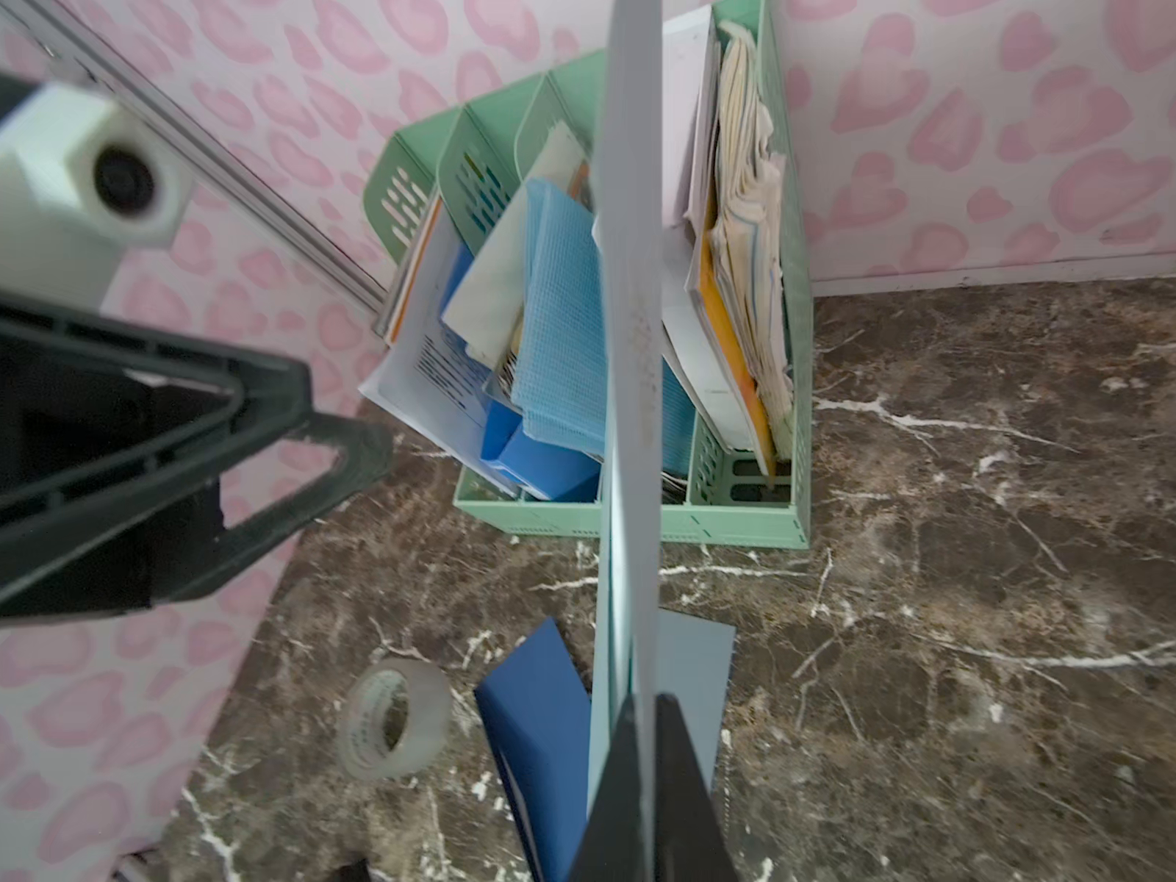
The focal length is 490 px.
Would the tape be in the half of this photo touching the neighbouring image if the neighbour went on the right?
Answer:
No.
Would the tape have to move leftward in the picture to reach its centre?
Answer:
No.
